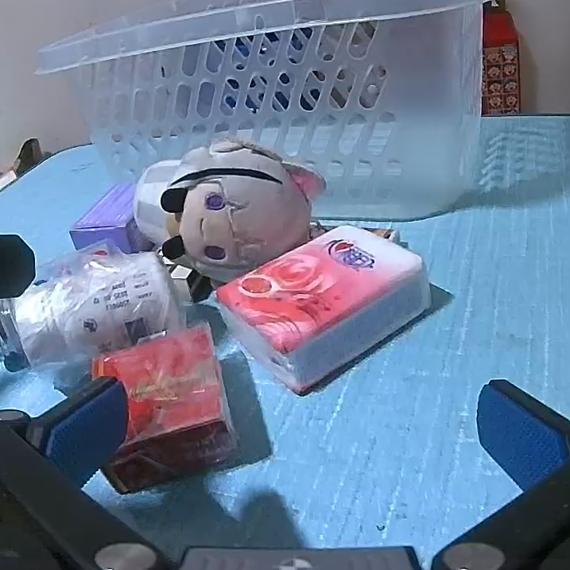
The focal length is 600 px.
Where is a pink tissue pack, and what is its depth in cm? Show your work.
Position in the image: (327, 302)
Opposite edges: (245, 348), (420, 257)
Span in pixels = √((420 − 245)² + (348 − 257)²) = 197 px
True span ≈ 8.0 cm
Distance from the camera = focal length × true span / span in pixels = 600 × 8.0 / 197 = 24.4 cm
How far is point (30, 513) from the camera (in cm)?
6.3
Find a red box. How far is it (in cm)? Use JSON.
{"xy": [168, 405], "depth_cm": 19.4}
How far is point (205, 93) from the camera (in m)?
0.317
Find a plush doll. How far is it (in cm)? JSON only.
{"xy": [232, 211], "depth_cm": 25.7}
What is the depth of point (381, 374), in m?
0.224
